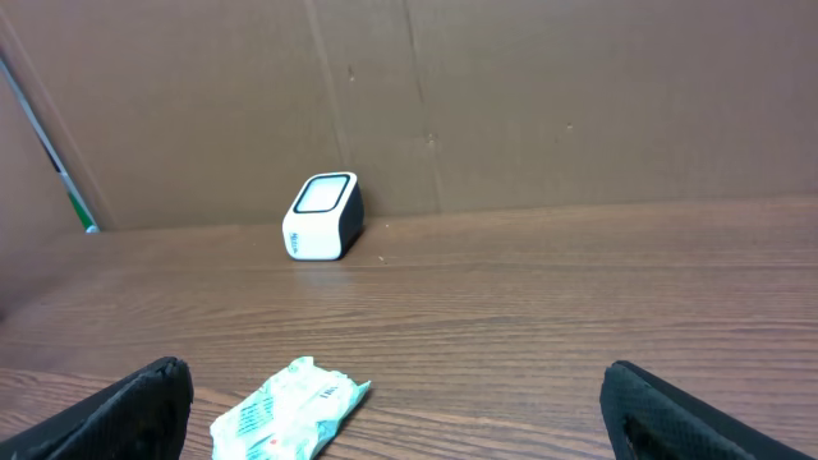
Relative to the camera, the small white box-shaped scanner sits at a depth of 0.56 meters.
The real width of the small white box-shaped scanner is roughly 0.11 meters.
